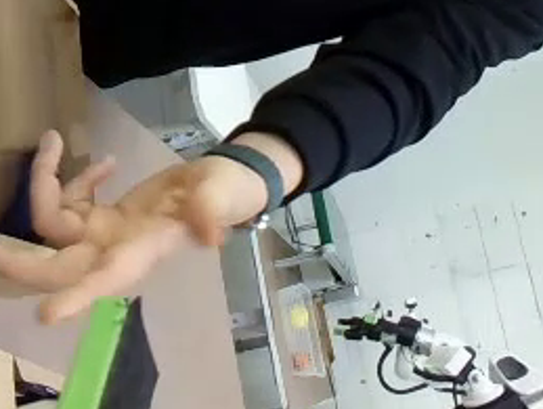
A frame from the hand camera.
Along the viewing direction, how far away is the spot at (265, 357)?

7.0 feet, roughly.

what depth is the spot at (430, 191) at

Approximately 11.6 feet.

Next, the distance between the spot at (191, 120) and the spot at (265, 357).

2.8 feet or so.

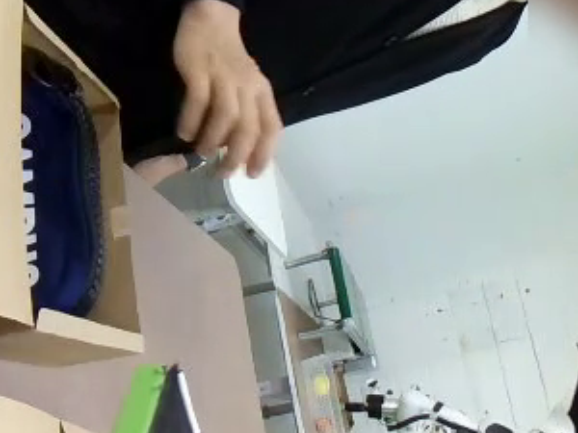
Along the viewing direction, how far away is the spot at (434, 135)?

11.5 feet, roughly.

what depth is the spot at (461, 10) at

Approximately 2.4 feet.

Next, the distance between the spot at (532, 176) and the spot at (571, 160).

0.8 feet or so.

